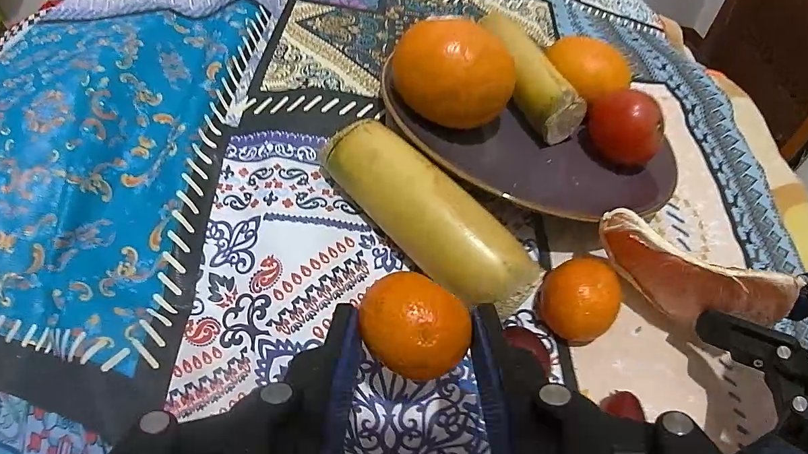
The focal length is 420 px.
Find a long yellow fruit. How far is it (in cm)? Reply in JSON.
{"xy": [441, 228], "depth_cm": 16.4}
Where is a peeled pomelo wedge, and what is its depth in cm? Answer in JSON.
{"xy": [680, 285], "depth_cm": 15.5}
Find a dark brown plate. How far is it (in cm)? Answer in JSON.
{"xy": [501, 157], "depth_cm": 22.2}
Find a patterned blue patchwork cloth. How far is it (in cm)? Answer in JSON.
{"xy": [127, 234], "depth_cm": 16.2}
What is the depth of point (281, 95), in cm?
23.0
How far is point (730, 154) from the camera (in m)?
0.28
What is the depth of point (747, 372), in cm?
16.8
